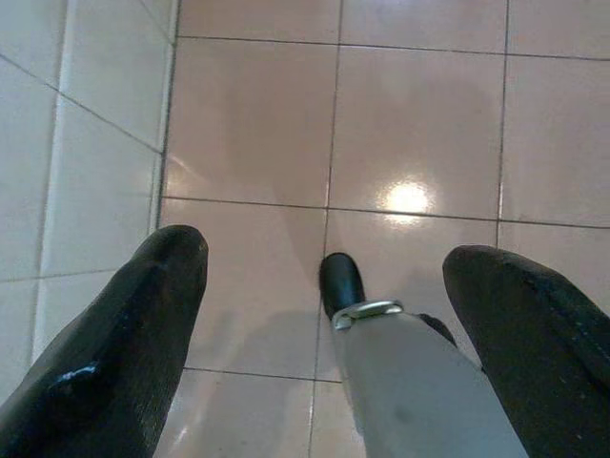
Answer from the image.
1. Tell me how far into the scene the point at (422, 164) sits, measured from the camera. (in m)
0.649
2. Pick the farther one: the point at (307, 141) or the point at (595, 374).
point at (307, 141)
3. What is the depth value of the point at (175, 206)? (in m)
0.650
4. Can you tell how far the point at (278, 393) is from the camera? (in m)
0.645
